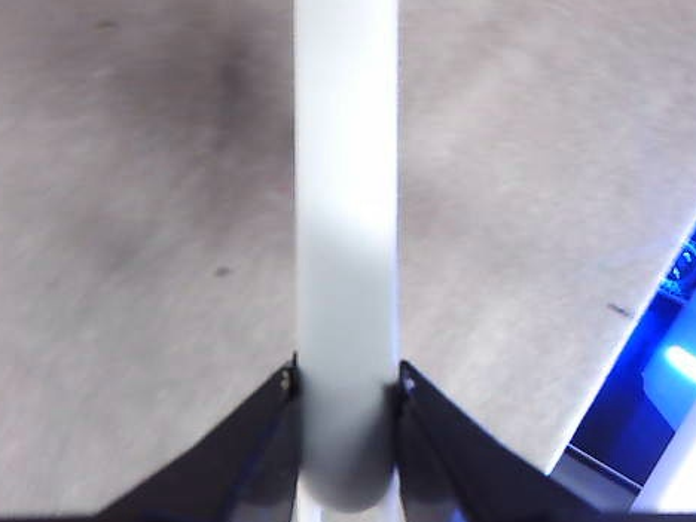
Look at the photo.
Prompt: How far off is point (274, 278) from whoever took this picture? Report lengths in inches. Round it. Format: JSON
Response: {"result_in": 11}

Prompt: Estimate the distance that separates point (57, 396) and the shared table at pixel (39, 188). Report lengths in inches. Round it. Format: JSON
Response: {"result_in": 4}

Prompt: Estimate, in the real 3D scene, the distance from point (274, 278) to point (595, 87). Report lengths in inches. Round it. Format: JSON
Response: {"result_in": 6}

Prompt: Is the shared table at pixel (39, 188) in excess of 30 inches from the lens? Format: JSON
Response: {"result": false}

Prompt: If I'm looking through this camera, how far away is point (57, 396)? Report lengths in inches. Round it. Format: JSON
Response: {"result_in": 12}

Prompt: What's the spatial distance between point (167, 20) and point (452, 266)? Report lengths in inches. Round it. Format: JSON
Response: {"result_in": 6}

